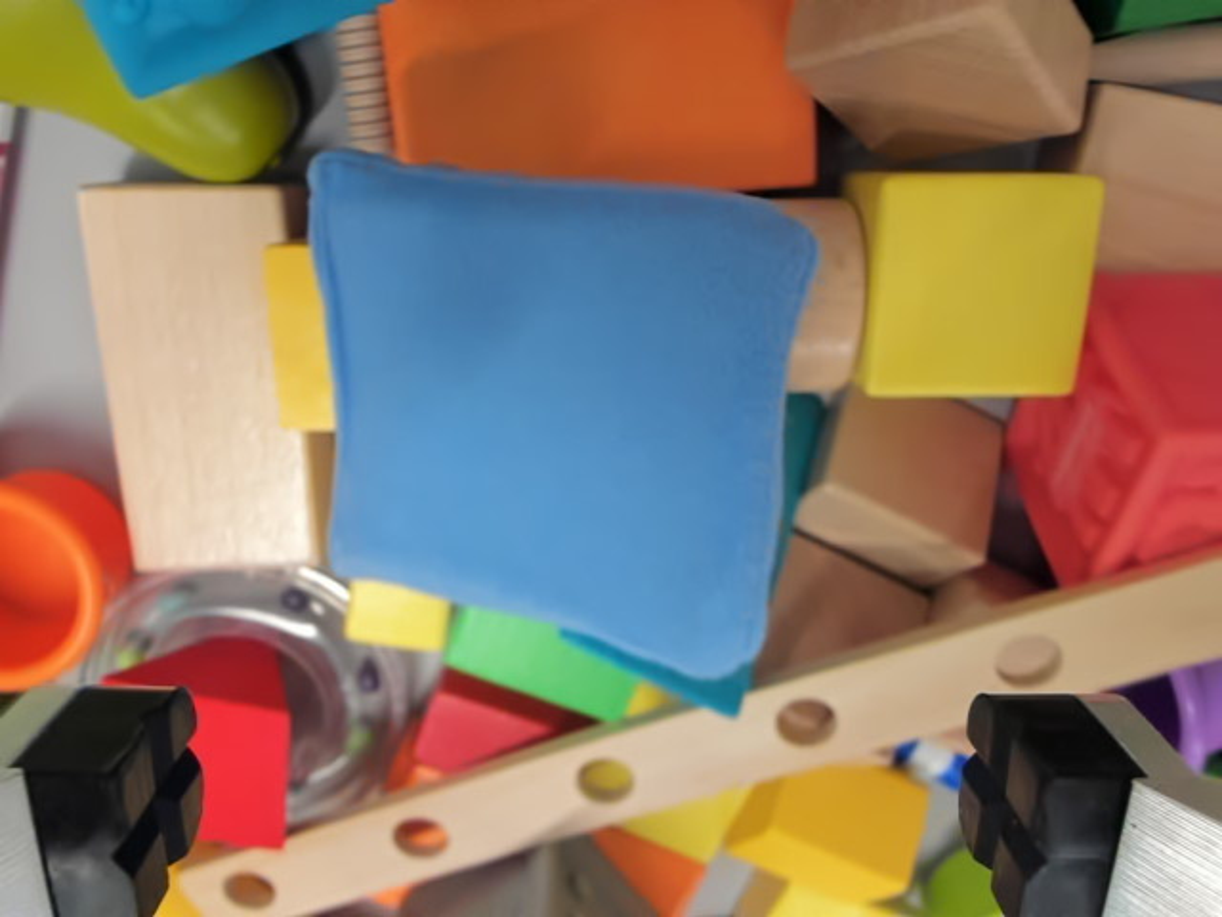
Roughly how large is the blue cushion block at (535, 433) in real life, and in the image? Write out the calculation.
Actual size ≈ 7.2 cm
Endpoints: (513, 611), (567, 183)
Size in pixels = √((567 - 513)² + (611 - 183)²) = 431 px
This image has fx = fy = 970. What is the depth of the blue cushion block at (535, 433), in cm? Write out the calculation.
Distance from the camera = focal length · actual size / size in pixels = 970 · 7.2 / 431 = 16.2 cm
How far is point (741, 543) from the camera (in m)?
0.140
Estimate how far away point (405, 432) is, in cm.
17.3
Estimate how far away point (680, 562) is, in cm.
14.5
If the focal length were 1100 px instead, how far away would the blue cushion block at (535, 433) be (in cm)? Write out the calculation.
Distance from the camera = focal length · actual size / size in pixels = 1100 · 7.2 / 431 = 18.4 cm
